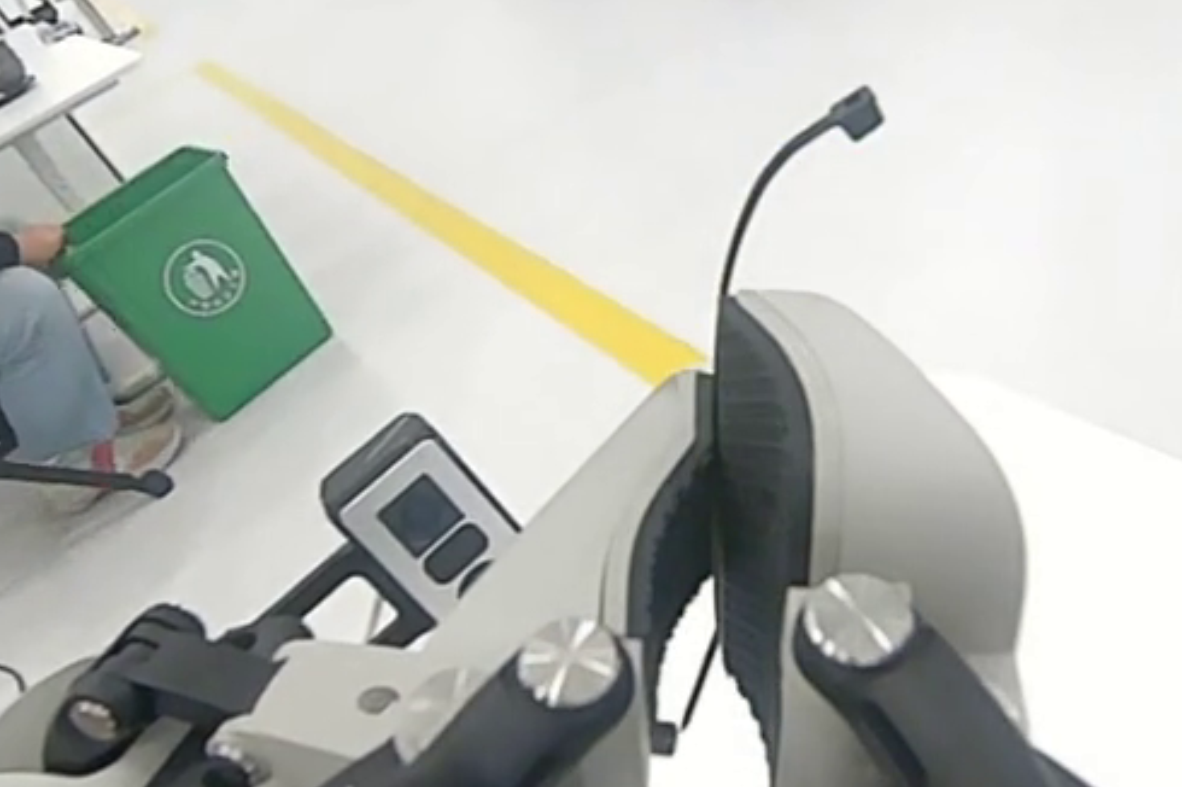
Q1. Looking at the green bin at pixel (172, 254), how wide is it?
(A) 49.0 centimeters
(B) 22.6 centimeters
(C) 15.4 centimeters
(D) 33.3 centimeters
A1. D

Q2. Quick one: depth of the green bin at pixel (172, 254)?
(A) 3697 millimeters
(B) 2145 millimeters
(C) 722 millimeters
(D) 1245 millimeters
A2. B

